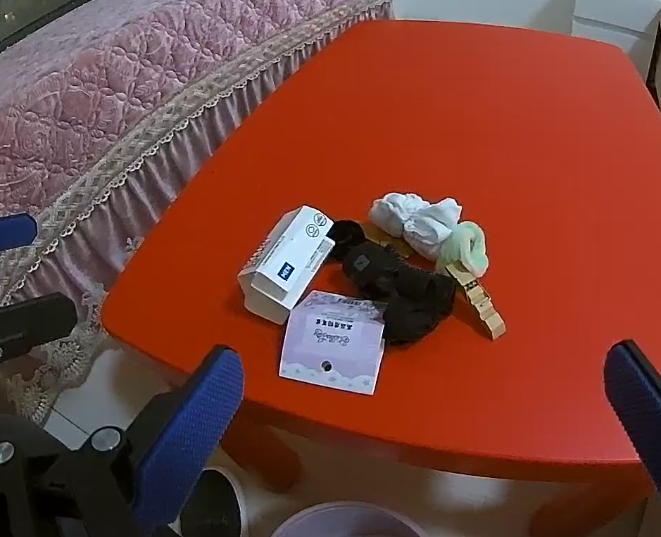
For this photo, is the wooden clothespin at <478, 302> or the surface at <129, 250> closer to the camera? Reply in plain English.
The nearer one is the wooden clothespin at <478, 302>.

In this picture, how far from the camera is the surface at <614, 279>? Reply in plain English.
0.280 metres or so.

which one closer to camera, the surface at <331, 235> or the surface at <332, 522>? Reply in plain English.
It's the surface at <331, 235>.

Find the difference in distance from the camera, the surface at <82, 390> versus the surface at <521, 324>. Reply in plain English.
0.246 metres, approximately.

